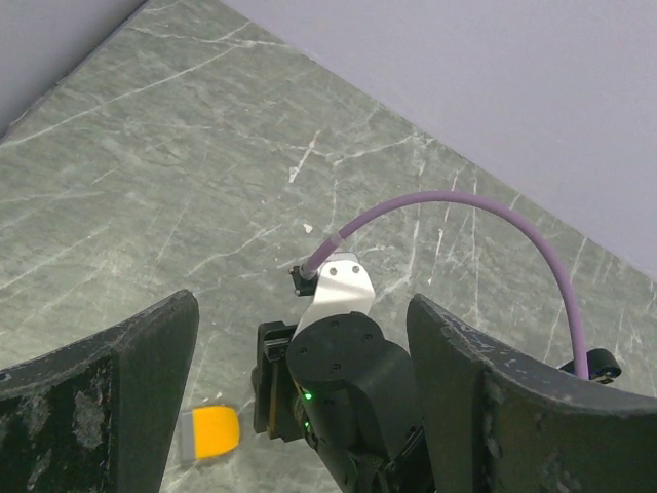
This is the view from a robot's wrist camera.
Can you tell if pixel [61, 117] is more than 100 centimetres away from the camera?
A) Yes
B) No

B) No

I need to know which is nearer the camera, pixel [319, 211] or pixel [15, 428].
A) pixel [15, 428]
B) pixel [319, 211]

A) pixel [15, 428]

What's the z-distance of pixel [72, 256] from the camera?
A) 15.2 centimetres
B) 25.5 centimetres
C) 9.0 centimetres
D) 42.8 centimetres

D) 42.8 centimetres

